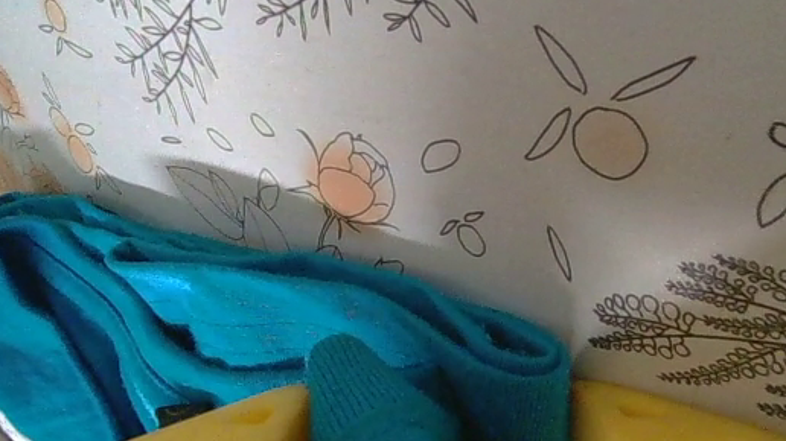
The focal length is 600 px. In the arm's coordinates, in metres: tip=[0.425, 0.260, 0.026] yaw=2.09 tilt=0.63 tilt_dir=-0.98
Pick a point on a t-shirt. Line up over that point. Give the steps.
T-shirt: at (249, 307)
Where the gripper would land: (444, 411)
Gap right in the picture ≈ -0.045 m
Gap up in the picture ≈ 0.002 m
Picture right, in the arm's axes = (cos(yaw), sin(yaw)) = (cos(2.09), sin(2.09)) = (-0.496, 0.868)
Picture up, in the arm's axes = (-sin(yaw), cos(yaw)) = (-0.868, -0.496)
Move = gap right × picture right + gap up × picture up = -0.045 × (-0.496, 0.868) + 0.002 × (-0.868, -0.496) = (0.021, -0.040) m
Target = tip + move = (0.425, 0.260) + (0.021, -0.040) = (0.446, 0.220) m
Distance to move = √(0.021² + (-0.040)²) = 0.045 m
Already lined up (within 0.02 m)? 0.045 ≥ 0.02, so no
